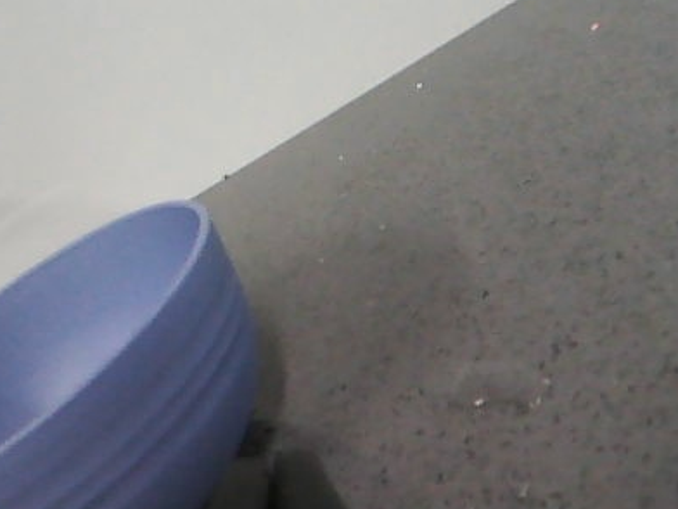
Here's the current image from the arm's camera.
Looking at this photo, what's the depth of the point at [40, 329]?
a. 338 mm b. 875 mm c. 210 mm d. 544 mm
a
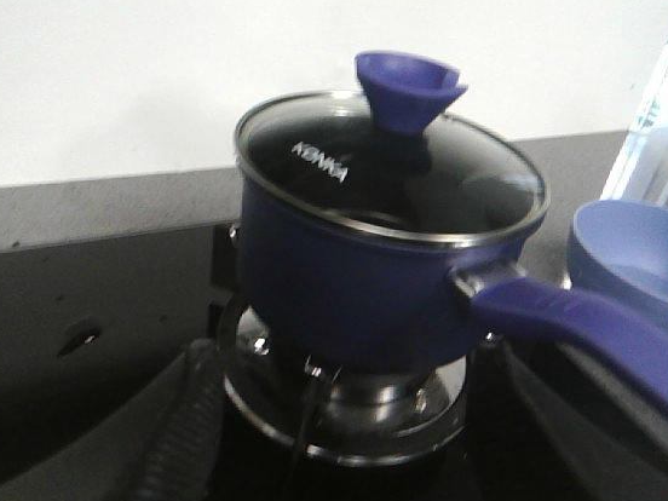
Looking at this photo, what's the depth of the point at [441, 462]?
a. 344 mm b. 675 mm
a
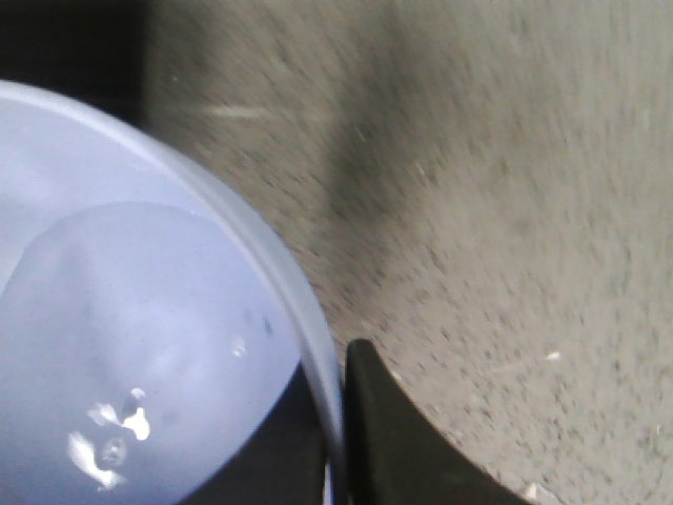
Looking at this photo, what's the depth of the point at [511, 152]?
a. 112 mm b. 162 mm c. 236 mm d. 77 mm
c
